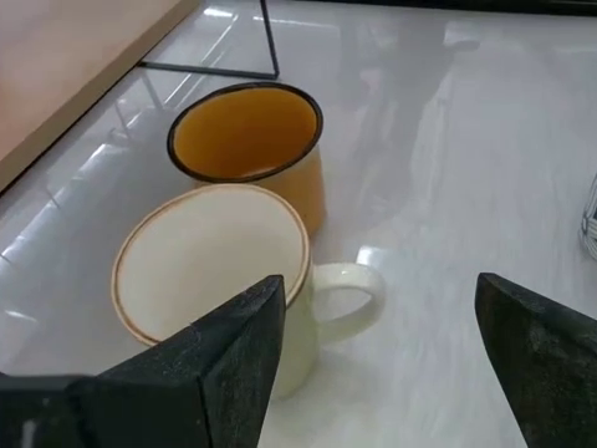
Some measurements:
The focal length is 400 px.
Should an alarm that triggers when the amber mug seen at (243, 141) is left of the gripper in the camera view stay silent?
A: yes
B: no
B
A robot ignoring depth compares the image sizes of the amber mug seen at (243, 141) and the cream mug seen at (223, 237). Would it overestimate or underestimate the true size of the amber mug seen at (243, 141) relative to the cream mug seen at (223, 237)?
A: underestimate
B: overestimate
A
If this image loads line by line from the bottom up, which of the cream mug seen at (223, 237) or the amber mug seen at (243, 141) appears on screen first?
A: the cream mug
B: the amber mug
A
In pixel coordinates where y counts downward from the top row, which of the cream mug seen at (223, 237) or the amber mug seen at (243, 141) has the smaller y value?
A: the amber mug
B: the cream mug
A
